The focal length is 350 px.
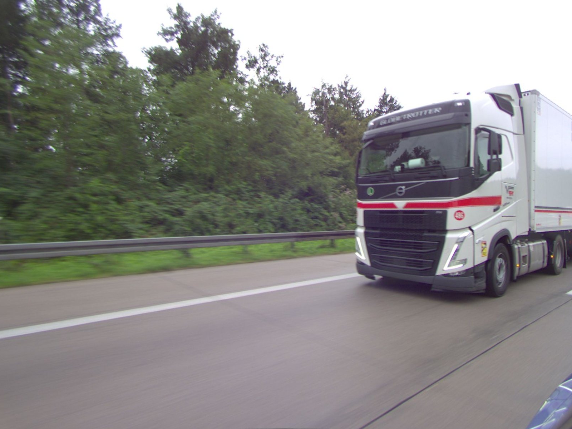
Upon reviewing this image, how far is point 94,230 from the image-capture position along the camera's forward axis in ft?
37.9

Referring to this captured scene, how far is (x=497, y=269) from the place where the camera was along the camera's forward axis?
622 cm

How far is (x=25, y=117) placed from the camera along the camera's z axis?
13.6 m

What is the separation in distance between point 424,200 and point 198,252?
25.9 feet

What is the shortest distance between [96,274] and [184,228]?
19.3ft

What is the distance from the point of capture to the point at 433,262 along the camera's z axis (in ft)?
20.4

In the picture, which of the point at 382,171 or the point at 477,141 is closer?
the point at 477,141

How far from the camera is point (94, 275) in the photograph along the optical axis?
25.7 feet

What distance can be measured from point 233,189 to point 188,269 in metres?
9.76

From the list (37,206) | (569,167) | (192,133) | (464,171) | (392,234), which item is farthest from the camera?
(192,133)

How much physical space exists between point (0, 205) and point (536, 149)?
50.0ft

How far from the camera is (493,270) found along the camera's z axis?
6.24 metres

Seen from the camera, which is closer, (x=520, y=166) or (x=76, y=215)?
(x=520, y=166)

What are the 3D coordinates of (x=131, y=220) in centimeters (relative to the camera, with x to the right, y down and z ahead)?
(-545, 21, 1253)

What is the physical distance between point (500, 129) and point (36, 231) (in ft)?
40.1

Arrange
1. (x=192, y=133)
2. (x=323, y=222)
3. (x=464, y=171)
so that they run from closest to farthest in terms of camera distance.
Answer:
(x=464, y=171) → (x=323, y=222) → (x=192, y=133)

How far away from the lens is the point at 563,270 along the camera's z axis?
886cm

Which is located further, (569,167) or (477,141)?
(569,167)

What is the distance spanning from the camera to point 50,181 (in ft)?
43.5

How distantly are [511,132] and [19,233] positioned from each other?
41.9ft

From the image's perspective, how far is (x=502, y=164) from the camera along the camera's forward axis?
18.7ft

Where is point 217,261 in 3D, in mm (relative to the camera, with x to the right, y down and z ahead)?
(-1896, 1263, 9901)

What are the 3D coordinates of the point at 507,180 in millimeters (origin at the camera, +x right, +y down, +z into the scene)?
(4059, -604, 6508)
